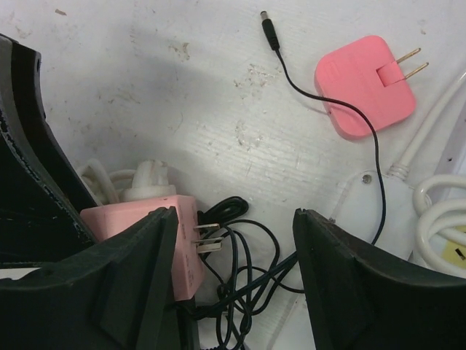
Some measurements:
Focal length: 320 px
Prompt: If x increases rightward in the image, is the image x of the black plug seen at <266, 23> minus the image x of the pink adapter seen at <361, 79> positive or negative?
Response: Negative

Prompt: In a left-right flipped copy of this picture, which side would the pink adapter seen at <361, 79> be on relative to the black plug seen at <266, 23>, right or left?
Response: Left

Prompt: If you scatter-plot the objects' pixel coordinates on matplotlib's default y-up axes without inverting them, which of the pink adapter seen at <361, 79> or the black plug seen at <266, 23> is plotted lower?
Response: The black plug

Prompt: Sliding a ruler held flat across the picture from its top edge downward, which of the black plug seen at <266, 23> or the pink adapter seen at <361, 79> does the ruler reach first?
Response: The black plug

